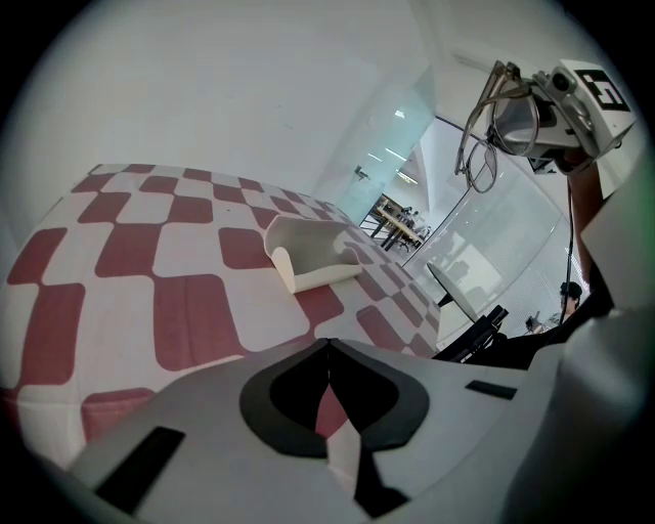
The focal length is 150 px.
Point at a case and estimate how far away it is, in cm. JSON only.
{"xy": [307, 256], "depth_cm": 25.0}
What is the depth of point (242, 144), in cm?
69.2
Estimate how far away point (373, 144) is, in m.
1.251
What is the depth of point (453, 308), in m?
1.740
